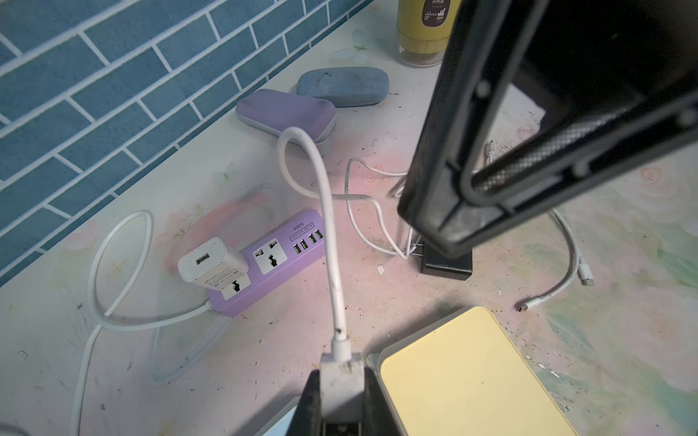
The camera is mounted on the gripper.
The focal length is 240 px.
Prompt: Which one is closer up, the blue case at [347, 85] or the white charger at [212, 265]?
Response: the white charger

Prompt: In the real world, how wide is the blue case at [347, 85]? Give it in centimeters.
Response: roughly 6.2 cm

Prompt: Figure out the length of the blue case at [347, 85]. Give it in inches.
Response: roughly 6.1 in

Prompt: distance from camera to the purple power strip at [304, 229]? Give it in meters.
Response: roughly 0.303 m

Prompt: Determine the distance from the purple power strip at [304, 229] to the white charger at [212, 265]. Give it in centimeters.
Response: roughly 10.9 cm

